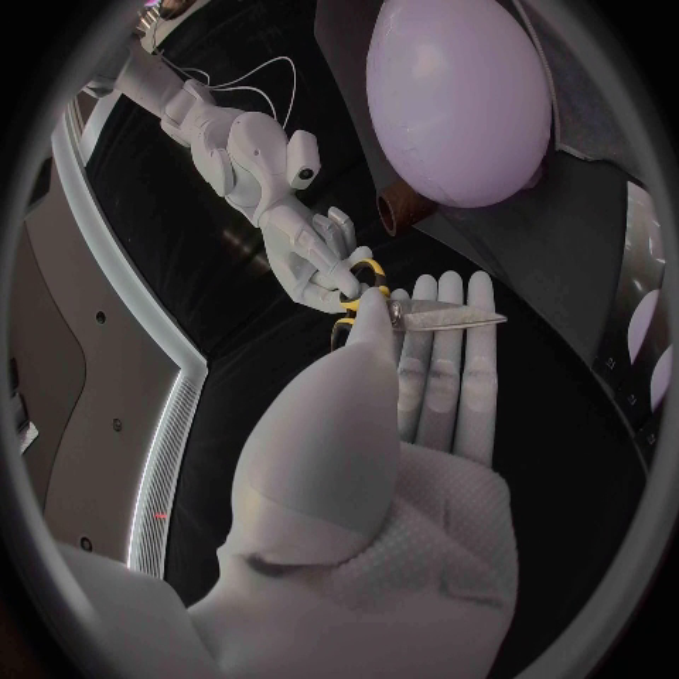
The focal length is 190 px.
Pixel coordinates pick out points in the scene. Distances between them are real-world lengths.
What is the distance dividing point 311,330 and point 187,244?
1.025 meters

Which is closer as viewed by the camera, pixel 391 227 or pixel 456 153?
pixel 456 153

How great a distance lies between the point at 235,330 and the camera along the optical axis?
4.806ft

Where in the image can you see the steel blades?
(444, 320)

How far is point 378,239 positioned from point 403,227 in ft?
3.036

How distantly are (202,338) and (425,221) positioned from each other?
1.778 meters

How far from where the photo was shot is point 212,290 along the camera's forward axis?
1247 millimetres

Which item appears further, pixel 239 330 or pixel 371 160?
pixel 239 330

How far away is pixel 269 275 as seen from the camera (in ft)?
4.251

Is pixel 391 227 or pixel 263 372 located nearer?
pixel 391 227

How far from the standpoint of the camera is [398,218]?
0.334 metres

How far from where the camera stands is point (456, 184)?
0.112 metres

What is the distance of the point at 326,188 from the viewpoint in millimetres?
1051

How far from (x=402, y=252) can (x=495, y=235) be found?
0.834m

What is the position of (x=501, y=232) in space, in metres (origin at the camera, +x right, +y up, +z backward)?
(0.233, 0.125, -0.206)

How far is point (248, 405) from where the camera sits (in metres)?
0.954

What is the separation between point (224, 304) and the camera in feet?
4.363

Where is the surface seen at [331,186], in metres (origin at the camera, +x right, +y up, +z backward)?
(-0.062, 0.763, -1.044)
